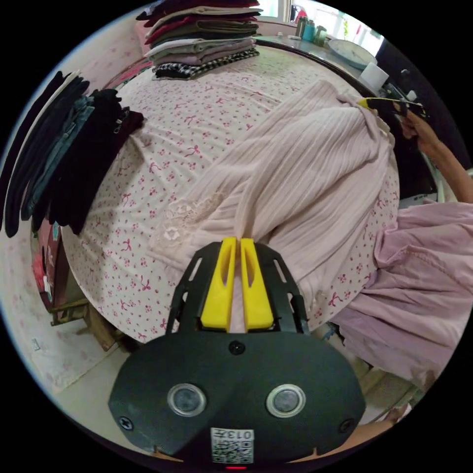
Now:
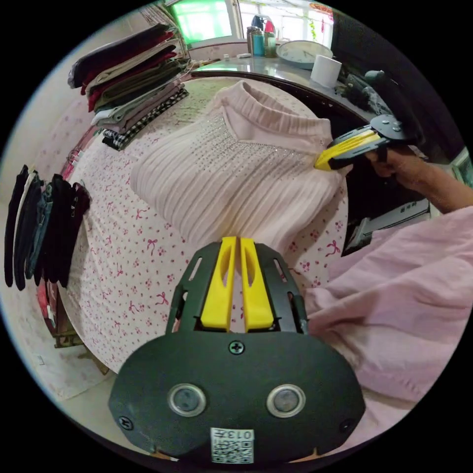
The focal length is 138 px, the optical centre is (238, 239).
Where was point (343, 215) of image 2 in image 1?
[396, 178]
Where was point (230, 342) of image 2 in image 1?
on the gripper
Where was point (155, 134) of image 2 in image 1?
[240, 75]
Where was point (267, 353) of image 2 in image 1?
on the gripper
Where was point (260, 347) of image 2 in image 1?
on the gripper
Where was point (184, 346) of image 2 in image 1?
on the gripper
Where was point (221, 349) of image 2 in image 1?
on the gripper
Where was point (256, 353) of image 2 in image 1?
on the gripper
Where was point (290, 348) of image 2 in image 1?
on the gripper
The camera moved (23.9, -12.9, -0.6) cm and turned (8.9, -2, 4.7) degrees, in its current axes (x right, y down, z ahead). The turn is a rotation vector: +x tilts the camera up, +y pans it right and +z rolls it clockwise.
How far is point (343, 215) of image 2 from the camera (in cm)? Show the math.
Same point in image 1: (396, 178)
Lens distortion: too large to triangulate
Estimated depth ~ 21.8 cm
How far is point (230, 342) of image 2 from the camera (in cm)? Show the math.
Same point in image 1: it moves with the camera, so can't triangulate
Estimated depth ~ 4.7 cm
